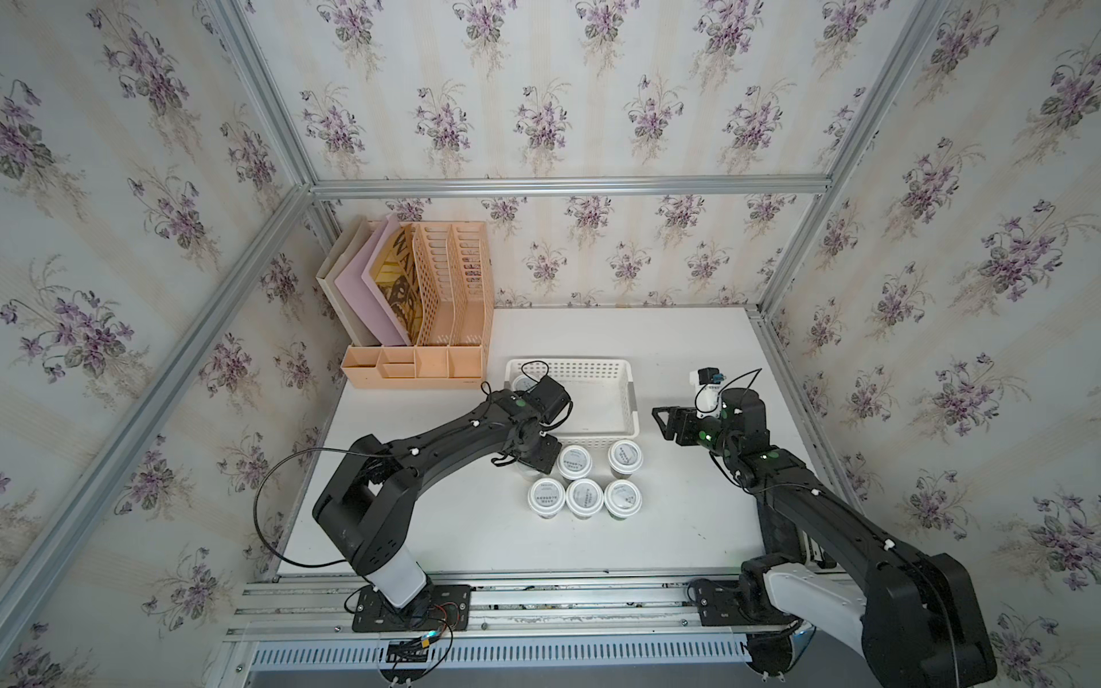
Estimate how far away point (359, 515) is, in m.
0.459
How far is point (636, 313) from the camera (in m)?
1.242
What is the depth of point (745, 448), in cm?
65.9
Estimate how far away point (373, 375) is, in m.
1.002
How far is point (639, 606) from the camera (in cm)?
76.0
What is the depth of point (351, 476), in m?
0.461
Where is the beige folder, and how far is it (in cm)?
(355, 325), 96.3 cm
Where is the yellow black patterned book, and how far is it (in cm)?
(406, 304), 103.6 cm
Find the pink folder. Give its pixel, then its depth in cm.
(371, 307), 93.5 cm
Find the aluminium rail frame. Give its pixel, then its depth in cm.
(620, 625), 73.4 cm
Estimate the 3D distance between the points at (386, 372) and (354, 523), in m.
0.630
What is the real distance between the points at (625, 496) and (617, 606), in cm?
19.0
